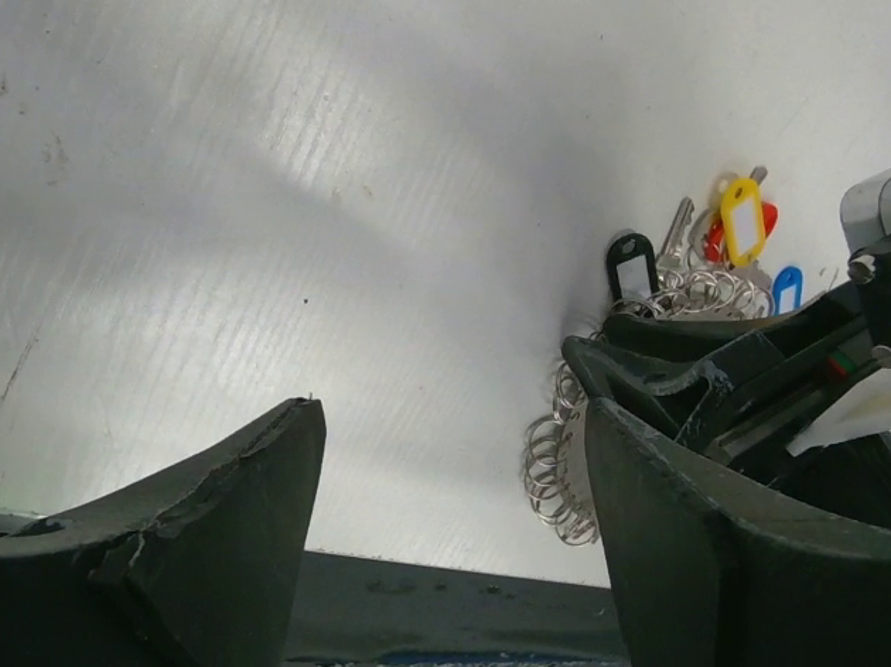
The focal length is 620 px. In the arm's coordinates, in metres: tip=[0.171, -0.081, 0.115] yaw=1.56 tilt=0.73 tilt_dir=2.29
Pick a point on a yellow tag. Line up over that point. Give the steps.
Yellow tag: pixel (743, 221)
Spot straight below the gripper: (307, 294)
Offset right in the picture ≈ 0.218 m
Offset up in the picture ≈ 0.005 m
Picture right, in the arm's axes = (cos(yaw), sin(yaw)) = (cos(1.56), sin(1.56)) = (0.011, 1.000)
Picture up, in the arm's axes = (-sin(yaw), cos(yaw)) = (-1.000, 0.011)
Move = offset right × picture right + offset up × picture up = 0.218 × (0.011, 1.000) + 0.005 × (-1.000, 0.011) = (-0.003, 0.218) m
Goal = tip + move = (0.171, -0.081) + (-0.003, 0.218) = (0.168, 0.137) m
Length of the move = √((-0.003)² + 0.218²) = 0.218 m
Lined up to begin with (within 0.02 m)? 0.218 ≥ 0.02, so no
